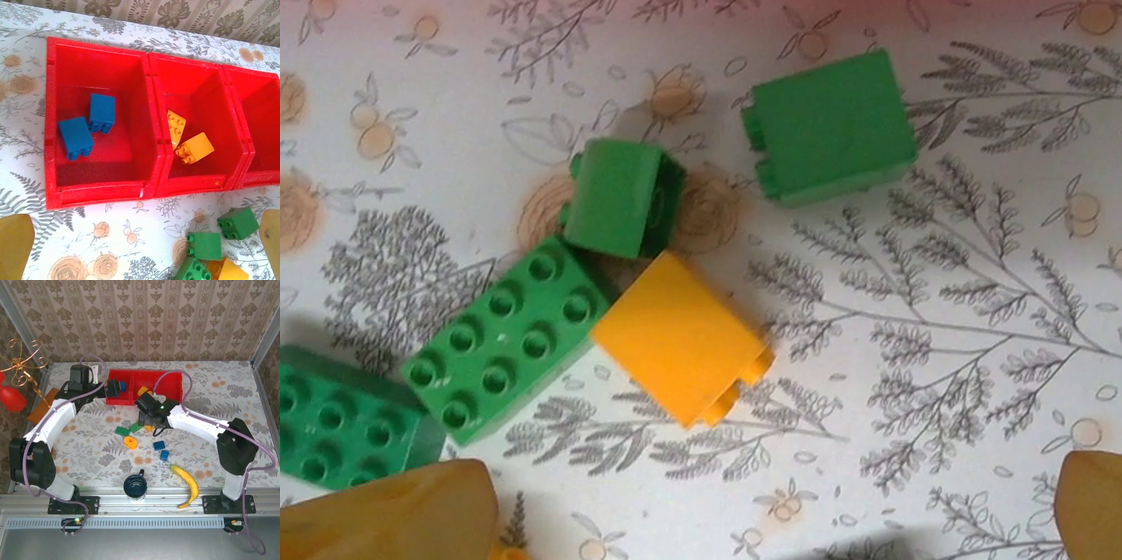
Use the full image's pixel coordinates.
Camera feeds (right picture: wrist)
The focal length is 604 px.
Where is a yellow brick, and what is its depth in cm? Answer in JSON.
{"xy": [680, 336], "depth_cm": 16.2}
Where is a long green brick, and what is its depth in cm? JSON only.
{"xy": [512, 336], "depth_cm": 17.8}
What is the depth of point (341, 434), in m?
0.181
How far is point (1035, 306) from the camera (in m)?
0.186
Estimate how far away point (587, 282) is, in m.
0.177
